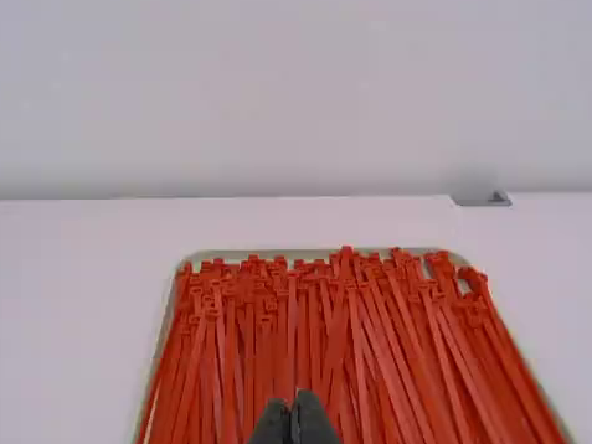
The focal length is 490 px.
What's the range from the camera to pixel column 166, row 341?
About 34.6 centimeters
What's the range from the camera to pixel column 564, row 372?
About 34.2 centimeters
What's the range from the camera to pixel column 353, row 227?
About 51.0 centimeters
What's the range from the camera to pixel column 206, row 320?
About 35.7 centimeters
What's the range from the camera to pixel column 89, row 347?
About 35.1 centimeters
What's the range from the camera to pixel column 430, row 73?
About 53.4 centimeters
